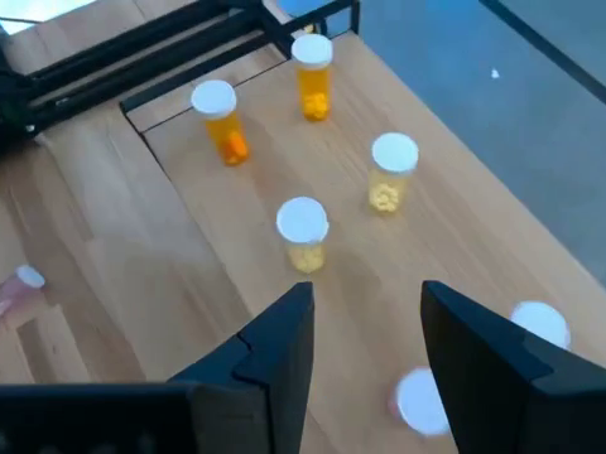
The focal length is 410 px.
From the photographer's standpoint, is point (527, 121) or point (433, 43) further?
point (433, 43)

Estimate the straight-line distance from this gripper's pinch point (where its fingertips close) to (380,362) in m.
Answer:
0.150

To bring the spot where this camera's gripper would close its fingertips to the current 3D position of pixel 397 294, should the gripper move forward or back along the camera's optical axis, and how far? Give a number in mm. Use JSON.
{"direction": "forward", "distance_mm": 149}

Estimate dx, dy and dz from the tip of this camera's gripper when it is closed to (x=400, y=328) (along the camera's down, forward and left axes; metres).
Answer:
(0.044, 0.140, -0.041)

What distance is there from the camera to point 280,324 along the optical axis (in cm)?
7.9

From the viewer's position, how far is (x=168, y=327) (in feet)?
1.338

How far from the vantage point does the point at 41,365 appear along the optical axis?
40.1 cm

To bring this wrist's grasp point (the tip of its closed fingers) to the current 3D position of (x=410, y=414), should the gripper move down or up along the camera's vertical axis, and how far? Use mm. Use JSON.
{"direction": "down", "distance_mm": 62}

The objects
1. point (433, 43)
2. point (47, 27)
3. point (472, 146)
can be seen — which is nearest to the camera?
point (47, 27)

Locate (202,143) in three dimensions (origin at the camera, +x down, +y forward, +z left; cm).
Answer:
(-6.3, 31.5, 7.5)

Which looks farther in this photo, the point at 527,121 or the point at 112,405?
the point at 527,121

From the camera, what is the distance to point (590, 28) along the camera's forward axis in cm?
165.1

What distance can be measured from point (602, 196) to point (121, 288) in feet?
4.999

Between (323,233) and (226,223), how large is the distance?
0.313ft

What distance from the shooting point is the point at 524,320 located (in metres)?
0.185

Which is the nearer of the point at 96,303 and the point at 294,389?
the point at 294,389

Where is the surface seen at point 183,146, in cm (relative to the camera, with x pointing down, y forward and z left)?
(-6.0, 31.4, 8.9)

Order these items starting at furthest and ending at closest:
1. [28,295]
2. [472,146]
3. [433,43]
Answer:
1. [433,43]
2. [472,146]
3. [28,295]

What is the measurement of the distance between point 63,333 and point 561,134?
1.638m

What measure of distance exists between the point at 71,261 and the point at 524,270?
42.9cm

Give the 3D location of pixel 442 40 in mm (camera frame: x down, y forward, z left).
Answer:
(-783, 1670, -588)

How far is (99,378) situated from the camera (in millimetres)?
392

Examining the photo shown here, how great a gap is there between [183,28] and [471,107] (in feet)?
4.147

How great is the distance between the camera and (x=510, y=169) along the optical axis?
4.576 feet

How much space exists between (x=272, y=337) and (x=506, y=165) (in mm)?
1537

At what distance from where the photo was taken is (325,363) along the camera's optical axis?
0.243 meters

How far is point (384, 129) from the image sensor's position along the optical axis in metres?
0.310
